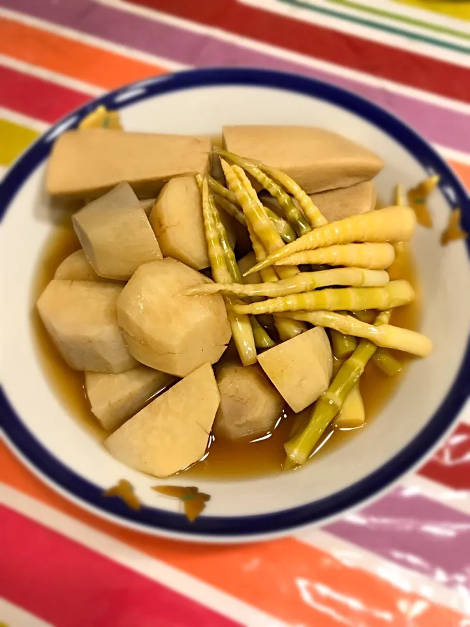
(1) Longest visible extent of the young bamboo shoot at (x=336, y=300) in centimeters?
Solution: 7.5 centimeters.
(2) Estimate the camera's range to the block of freeze-dried tofu at (x=121, y=161). I need it in centimeters.
Solution: 31.2 centimeters.
(3) In the real world, how long is the block of freeze-dried tofu at (x=121, y=161) in centimeters?
Solution: 7.2 centimeters.
(4) What's the distance to the young bamboo shoot at (x=336, y=300) from the camera position in centimeters?
Solution: 29.1 centimeters.
